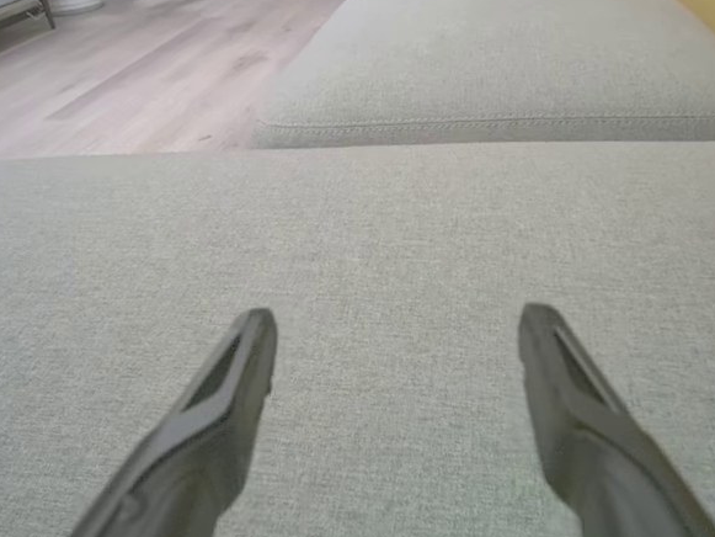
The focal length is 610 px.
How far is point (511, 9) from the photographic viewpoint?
77.1cm

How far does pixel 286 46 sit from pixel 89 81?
68.6cm

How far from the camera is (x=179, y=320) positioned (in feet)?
0.931

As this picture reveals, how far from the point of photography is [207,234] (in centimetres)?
34.5

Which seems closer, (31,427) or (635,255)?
(31,427)

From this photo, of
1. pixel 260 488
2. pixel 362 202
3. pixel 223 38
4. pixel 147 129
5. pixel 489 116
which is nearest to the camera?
pixel 260 488

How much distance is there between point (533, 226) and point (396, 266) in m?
0.080

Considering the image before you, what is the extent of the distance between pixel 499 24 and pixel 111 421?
0.649 metres

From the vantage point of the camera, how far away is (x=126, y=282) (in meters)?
0.314

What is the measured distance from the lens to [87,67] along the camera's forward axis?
2285mm

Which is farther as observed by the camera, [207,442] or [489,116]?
[489,116]

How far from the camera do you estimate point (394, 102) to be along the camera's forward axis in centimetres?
61.3

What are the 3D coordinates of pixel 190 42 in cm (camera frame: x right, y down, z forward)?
(-65.6, -89.0, 242.8)

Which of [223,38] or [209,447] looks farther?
[223,38]

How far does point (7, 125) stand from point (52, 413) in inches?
73.67

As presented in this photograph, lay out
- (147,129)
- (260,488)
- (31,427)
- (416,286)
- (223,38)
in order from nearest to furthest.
(260,488) < (31,427) < (416,286) < (147,129) < (223,38)

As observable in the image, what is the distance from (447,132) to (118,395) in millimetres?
425

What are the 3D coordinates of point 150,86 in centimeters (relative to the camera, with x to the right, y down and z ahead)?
(-66.3, -58.5, 199.1)

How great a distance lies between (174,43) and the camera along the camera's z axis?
2454 mm

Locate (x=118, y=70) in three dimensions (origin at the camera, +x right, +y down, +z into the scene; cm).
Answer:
(-84.1, -69.8, 218.6)

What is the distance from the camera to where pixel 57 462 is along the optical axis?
22.9 cm

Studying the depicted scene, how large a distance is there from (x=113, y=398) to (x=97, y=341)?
0.039 metres

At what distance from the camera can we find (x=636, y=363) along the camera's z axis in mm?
231
